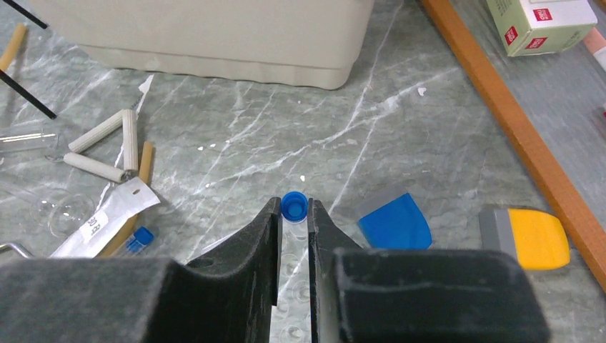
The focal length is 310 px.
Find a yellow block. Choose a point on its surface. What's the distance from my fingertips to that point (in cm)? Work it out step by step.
Where the fingertips would meet: pixel (296, 209), depth ~ 14.9 cm
Yellow block: pixel (539, 236), depth ~ 21.9 cm
Forward = object depth - fingertip depth = 21.9 - 14.9 = 7.0 cm
Right of the fingertips ~ 17.1 cm
Down from the fingertips ~ 2.8 cm
Total distance = sqrt(forward**2 + right**2 + down**2) = sqrt(7.0**2 + 17.1**2 + 2.8**2) = 18.7 cm
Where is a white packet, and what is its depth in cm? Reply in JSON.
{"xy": [131, 198], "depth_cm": 22.6}
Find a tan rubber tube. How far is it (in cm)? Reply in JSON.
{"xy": [146, 167], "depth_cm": 26.0}
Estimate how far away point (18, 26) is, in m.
0.322
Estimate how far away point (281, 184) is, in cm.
25.7
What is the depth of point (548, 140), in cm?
26.3
